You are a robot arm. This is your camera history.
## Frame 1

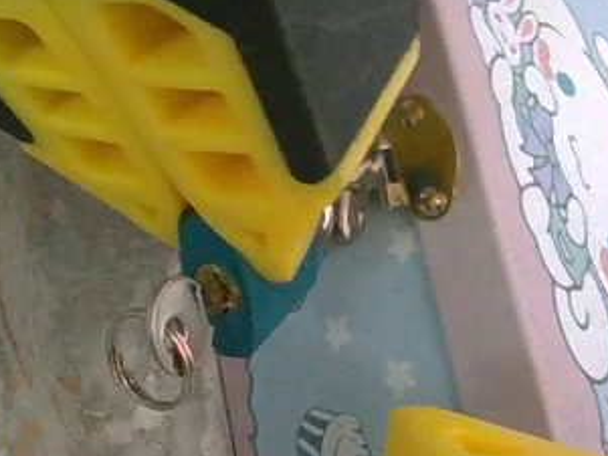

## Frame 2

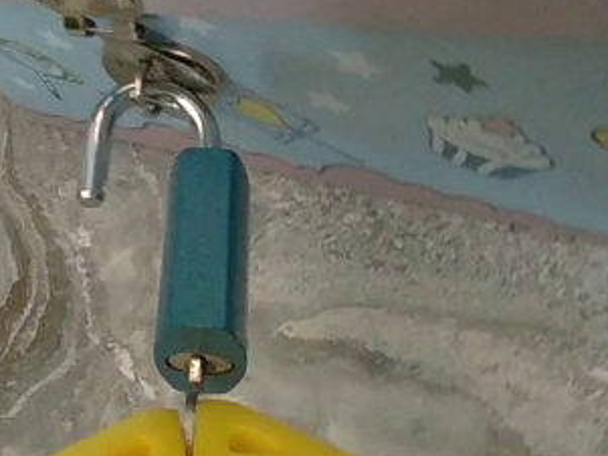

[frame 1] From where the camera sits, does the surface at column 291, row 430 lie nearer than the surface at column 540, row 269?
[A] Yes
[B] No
B
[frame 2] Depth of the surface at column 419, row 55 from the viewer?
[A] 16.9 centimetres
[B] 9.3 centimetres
B
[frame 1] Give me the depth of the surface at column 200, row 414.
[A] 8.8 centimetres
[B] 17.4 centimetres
B
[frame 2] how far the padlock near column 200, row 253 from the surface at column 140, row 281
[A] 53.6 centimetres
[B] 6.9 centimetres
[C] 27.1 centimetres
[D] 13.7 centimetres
B
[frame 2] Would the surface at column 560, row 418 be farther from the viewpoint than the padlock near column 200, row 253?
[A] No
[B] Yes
B
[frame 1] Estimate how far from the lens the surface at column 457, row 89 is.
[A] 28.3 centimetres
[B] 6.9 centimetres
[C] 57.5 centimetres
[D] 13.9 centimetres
D
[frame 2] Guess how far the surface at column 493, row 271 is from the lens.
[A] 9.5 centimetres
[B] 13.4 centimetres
B
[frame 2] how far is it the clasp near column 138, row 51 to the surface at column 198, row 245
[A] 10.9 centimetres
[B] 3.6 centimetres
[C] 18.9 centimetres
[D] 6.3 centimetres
B
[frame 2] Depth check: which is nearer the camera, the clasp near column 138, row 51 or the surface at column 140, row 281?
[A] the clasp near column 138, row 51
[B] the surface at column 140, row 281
A
